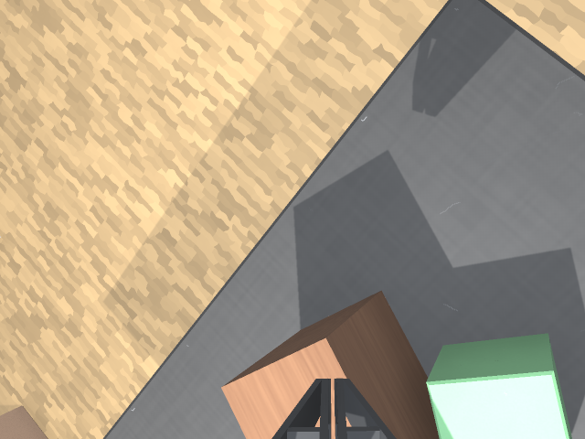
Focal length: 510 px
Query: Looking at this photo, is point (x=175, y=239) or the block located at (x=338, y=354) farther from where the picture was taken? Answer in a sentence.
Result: Point (x=175, y=239) is more distant.
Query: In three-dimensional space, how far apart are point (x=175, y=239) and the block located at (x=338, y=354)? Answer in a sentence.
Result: I'd say 129.0 centimeters.
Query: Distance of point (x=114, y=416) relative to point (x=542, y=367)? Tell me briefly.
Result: ~162.9 centimeters
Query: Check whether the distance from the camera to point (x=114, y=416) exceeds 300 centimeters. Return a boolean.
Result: False
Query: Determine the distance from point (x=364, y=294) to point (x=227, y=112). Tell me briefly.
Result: Best guess: 113.7 centimeters.
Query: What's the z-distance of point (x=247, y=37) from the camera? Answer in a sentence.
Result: The depth is 126.3 centimeters.
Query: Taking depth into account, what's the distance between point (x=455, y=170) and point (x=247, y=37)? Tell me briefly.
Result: Estimated: 115.3 centimeters.
